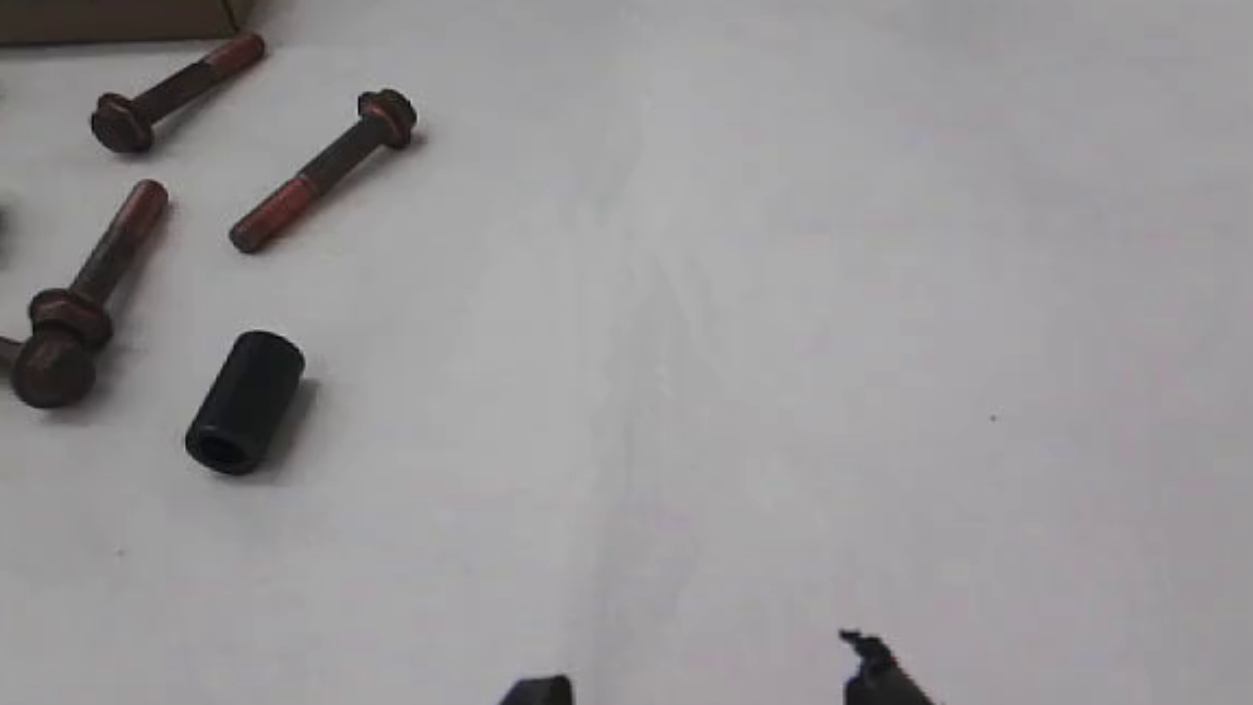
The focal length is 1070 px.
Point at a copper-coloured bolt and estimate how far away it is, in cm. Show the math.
Pixel: (387, 114)
Edge pixels: (232, 227), (409, 103)
Size in the image = √((409 - 232)² + (227 - 103)²) = 216 px
Actual size ≈ 5.6 cm
Depth = focal length × actual size / size in the image = 1070 × 5.6 / 216 = 27.7 cm
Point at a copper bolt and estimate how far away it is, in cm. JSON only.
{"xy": [70, 326], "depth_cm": 23.5}
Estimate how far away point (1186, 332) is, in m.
0.245
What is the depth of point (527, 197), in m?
0.277
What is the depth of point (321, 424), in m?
0.233
